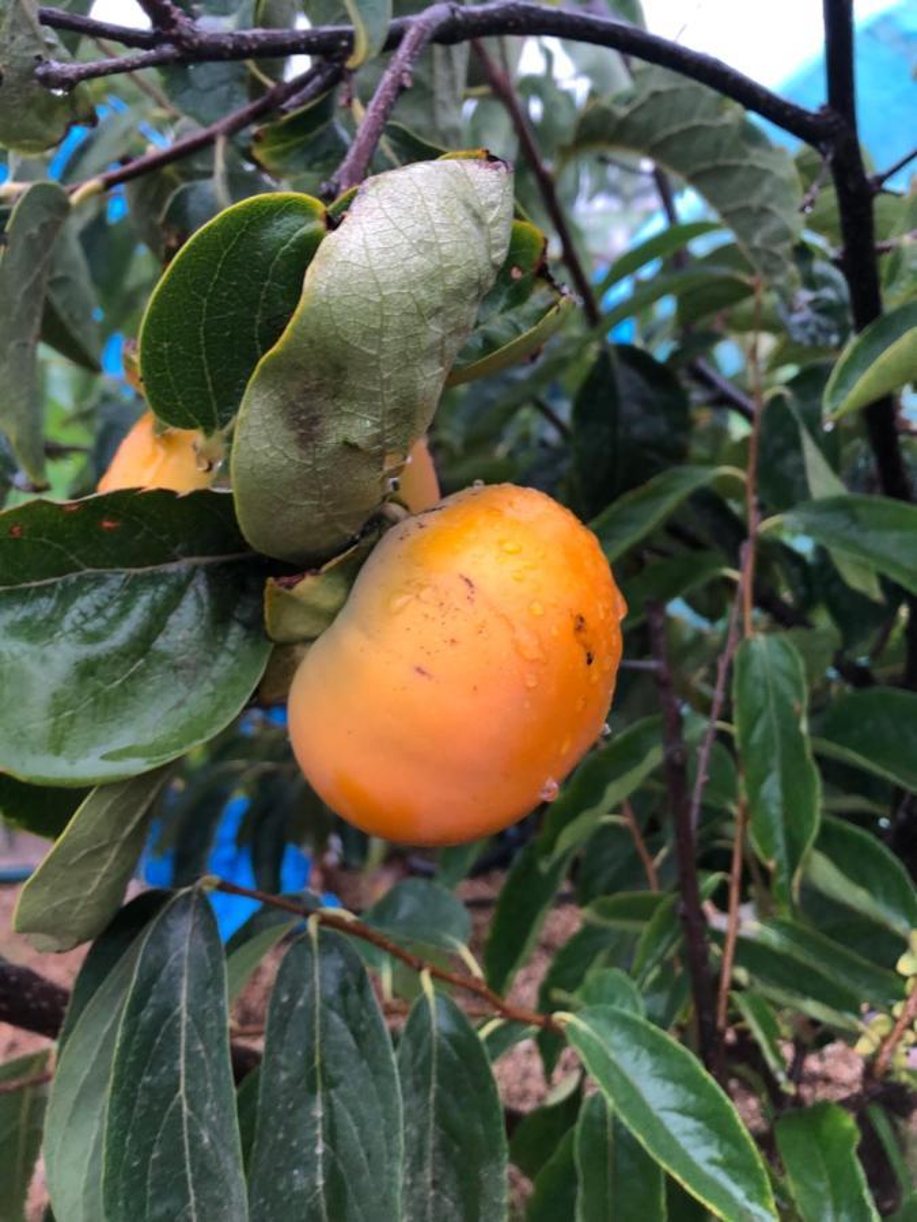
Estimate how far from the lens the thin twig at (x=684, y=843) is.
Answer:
Its depth is about 51.3 centimeters.
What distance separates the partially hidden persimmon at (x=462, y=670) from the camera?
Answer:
It's about 33.1 centimeters away.
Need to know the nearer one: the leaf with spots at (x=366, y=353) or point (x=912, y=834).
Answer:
The leaf with spots at (x=366, y=353).
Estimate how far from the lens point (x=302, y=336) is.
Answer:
Somewhere near 30.1 centimeters.
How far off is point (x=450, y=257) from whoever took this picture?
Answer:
About 31.3 centimeters from the camera.
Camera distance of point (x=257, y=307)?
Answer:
It's roughly 33.0 centimeters from the lens.
